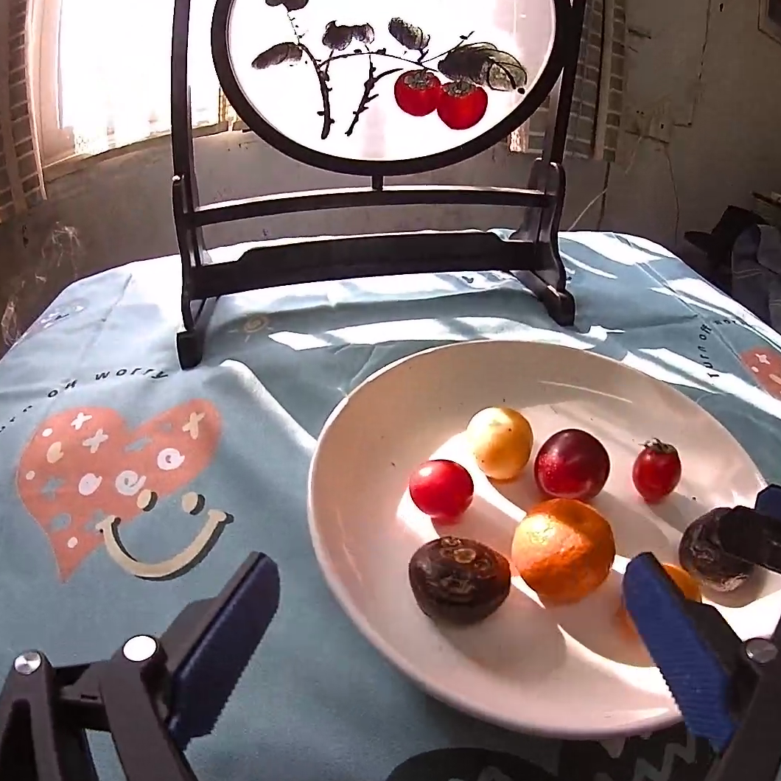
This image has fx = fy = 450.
Q1. I need to know which is nearer the camera, the dark brown fruit or the black framed round screen.
A1. the dark brown fruit

Q2. how far is it the white plate at (375, 419) to the stem at (659, 446)
A2. 16.0 cm

Q3. The black framed round screen at (387, 58) is how far from the orange at (563, 549)?
A3. 37.9 cm

Q4. For my depth test, please say which of the white plate and the orange is the farther object.
A4. the white plate

